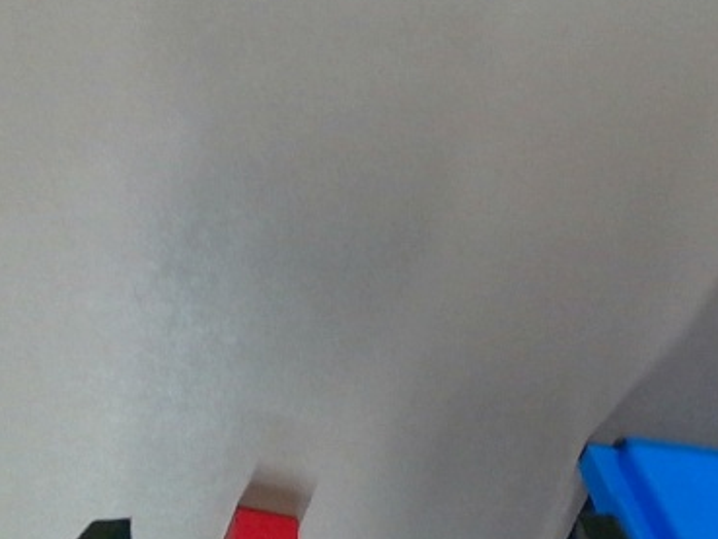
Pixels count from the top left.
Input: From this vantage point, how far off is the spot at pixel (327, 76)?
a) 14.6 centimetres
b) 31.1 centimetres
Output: b
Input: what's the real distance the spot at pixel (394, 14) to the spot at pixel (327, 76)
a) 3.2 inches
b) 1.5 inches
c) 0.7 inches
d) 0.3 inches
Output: b
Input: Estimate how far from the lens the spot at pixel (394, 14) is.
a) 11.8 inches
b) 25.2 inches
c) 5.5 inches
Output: a
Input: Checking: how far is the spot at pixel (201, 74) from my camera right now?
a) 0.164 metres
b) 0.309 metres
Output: b
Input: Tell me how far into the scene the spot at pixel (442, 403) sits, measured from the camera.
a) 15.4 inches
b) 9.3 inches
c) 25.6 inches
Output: a
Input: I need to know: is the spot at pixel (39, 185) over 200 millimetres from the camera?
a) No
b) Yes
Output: b
